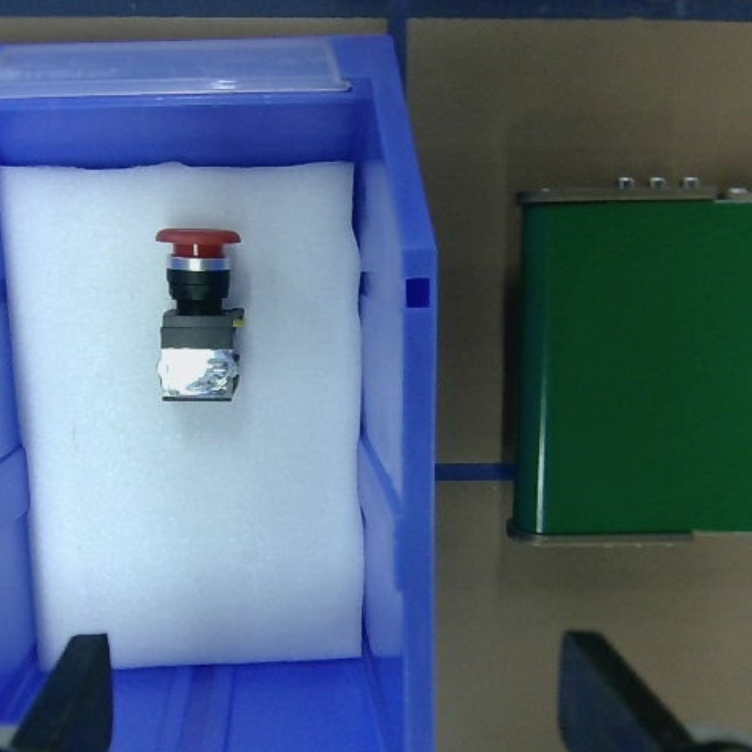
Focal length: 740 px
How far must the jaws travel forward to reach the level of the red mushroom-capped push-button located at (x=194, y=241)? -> 176 millimetres.
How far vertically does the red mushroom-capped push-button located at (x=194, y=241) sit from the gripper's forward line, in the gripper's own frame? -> Around 101 millimetres up, I think.
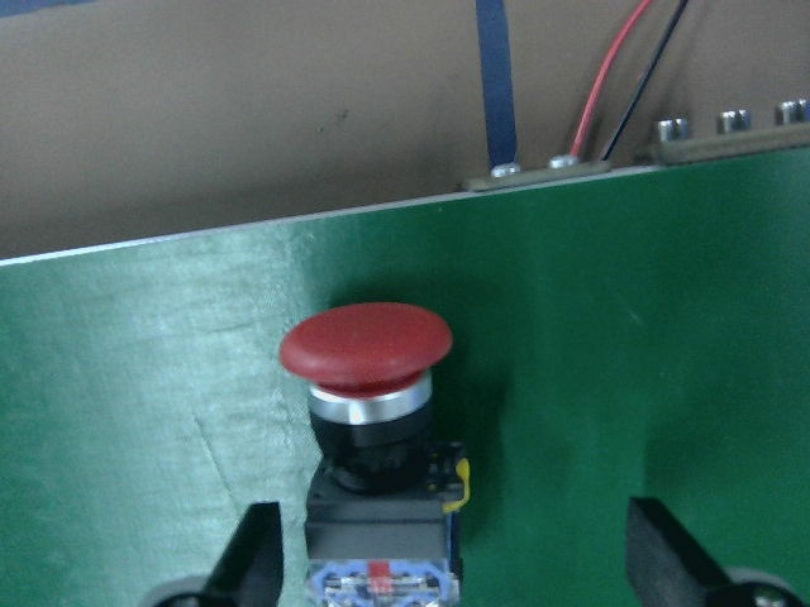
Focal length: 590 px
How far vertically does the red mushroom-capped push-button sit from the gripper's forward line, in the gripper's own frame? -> Around 50 millimetres up, I think.
